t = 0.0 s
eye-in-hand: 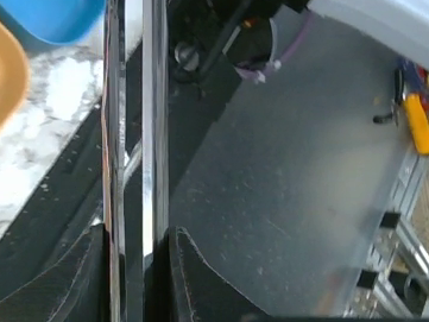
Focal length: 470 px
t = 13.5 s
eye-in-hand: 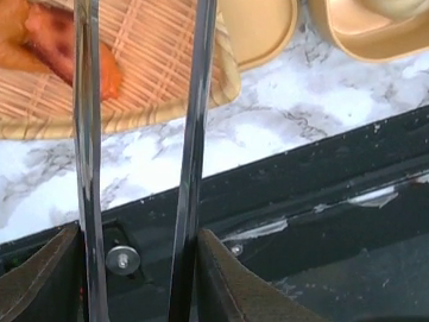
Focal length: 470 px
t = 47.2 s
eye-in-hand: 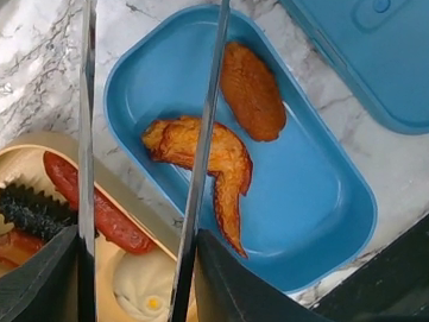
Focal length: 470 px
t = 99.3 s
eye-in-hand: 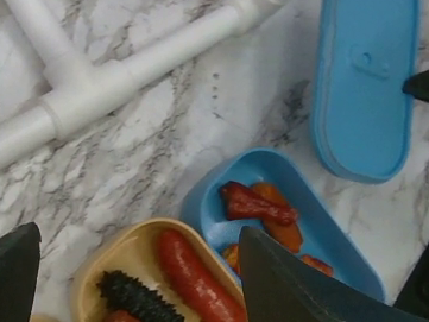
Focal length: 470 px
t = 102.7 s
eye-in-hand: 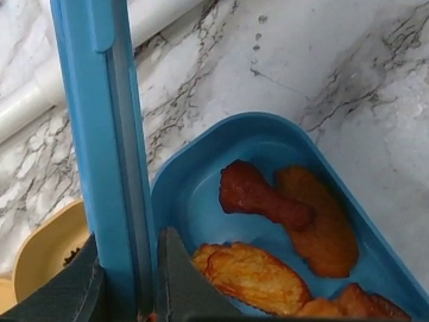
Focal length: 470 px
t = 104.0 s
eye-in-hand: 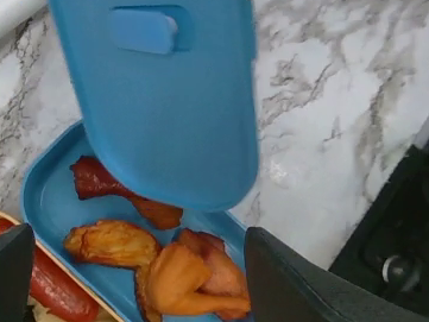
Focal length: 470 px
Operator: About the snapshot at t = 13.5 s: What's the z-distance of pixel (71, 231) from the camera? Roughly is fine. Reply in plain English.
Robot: Roughly 133 mm from the viewpoint.
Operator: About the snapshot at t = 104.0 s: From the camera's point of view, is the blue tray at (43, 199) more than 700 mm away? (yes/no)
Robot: No
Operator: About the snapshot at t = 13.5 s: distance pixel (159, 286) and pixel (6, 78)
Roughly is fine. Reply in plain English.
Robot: The distance is about 228 mm.
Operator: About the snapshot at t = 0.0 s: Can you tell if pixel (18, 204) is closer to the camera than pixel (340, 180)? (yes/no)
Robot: Yes
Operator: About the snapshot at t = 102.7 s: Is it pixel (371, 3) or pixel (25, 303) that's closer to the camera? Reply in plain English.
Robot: Pixel (25, 303).
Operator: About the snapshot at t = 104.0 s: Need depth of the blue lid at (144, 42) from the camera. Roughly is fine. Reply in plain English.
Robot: The blue lid at (144, 42) sits about 203 mm away.
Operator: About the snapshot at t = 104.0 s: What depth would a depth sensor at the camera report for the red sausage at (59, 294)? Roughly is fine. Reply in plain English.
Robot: It's 296 mm away.
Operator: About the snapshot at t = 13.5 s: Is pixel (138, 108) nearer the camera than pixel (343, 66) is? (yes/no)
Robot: Yes
